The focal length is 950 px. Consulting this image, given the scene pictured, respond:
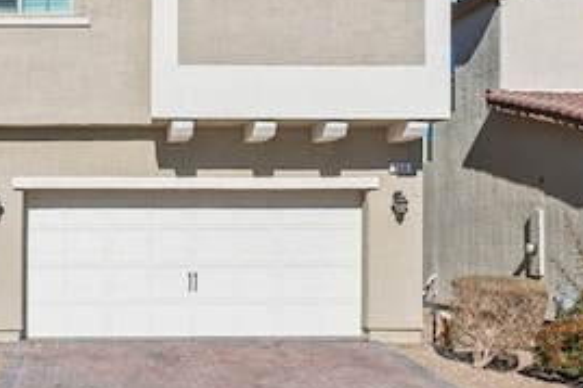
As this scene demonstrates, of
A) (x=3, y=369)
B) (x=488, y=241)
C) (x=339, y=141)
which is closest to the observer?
(x=3, y=369)

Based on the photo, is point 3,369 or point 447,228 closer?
point 3,369

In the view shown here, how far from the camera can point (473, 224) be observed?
20.9m

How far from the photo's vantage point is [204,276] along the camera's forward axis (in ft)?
49.6

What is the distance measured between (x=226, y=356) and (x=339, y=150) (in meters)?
3.70

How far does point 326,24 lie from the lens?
46.7 ft

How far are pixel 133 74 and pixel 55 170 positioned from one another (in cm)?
194

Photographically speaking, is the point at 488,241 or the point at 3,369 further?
the point at 488,241

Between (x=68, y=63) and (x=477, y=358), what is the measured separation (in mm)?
7350

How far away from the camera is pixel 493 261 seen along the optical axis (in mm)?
19911

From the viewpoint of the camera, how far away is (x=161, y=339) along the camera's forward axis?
1496 cm

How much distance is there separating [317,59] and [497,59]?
20.4 ft

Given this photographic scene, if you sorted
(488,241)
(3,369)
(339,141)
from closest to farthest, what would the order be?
(3,369) → (339,141) → (488,241)

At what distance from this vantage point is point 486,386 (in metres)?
12.7

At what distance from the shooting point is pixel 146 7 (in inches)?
569

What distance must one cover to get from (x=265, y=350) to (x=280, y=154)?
3.02 metres

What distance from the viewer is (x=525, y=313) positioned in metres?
13.6

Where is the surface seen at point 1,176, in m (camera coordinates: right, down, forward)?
(-4.51, -0.25, 14.35)

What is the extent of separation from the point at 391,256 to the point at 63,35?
621 cm

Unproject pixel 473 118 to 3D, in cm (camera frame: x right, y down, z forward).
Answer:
(380, -163, 2064)

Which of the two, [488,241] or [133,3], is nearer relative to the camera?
[133,3]

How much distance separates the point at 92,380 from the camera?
482 inches

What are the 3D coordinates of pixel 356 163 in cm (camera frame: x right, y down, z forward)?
(101, -49, 1534)
